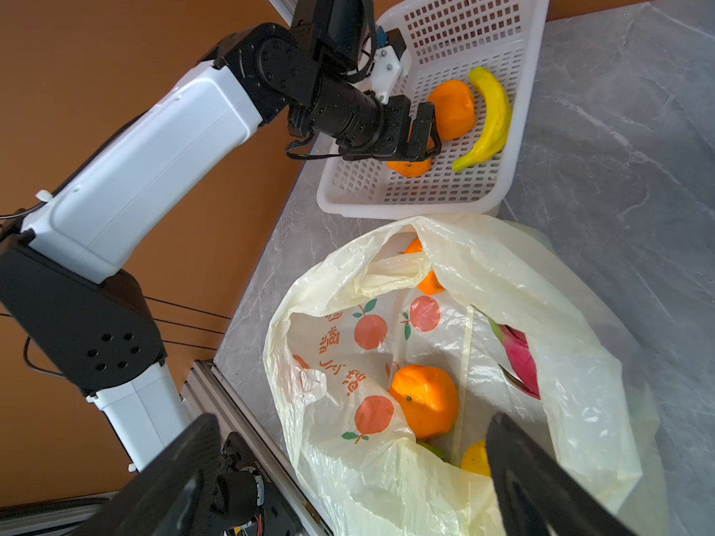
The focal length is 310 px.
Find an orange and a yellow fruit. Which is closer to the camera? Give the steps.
Orange: at (421, 390), depth ~ 32.7 cm
Yellow fruit: at (488, 145), depth ~ 40.5 cm
Comparison: 32.7 < 40.5
Answer: orange
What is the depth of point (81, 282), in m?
0.218
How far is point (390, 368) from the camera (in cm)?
39.7
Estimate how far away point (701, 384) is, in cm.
25.0
